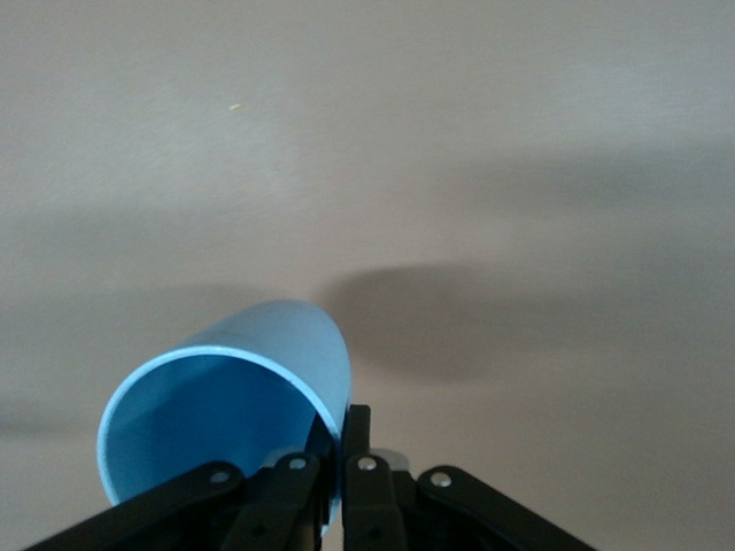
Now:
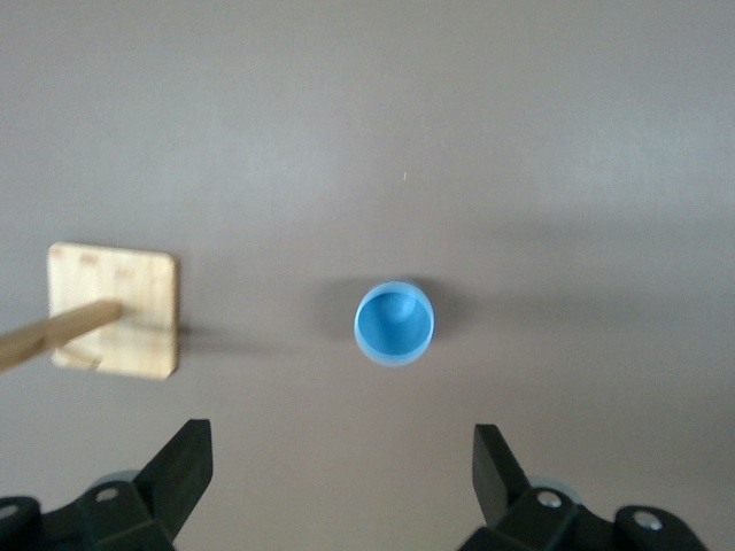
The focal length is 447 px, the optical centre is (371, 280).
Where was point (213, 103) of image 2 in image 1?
out of view
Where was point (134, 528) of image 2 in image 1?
on the gripper
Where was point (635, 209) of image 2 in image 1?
[696, 132]
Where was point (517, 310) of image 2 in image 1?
[474, 343]
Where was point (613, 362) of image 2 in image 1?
[658, 422]
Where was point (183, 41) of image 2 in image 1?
out of view
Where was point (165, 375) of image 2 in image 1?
out of view
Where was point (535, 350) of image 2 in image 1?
[514, 410]
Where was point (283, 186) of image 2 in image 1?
[20, 147]
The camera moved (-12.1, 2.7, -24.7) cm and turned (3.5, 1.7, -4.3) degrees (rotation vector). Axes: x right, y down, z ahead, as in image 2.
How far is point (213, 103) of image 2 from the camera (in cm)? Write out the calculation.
In image 1: out of view, so can't triangulate
Depth by eye: about 51.4 cm
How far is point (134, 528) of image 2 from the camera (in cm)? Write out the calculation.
In image 1: it moves with the camera, so can't triangulate
Depth by eye: about 9.2 cm
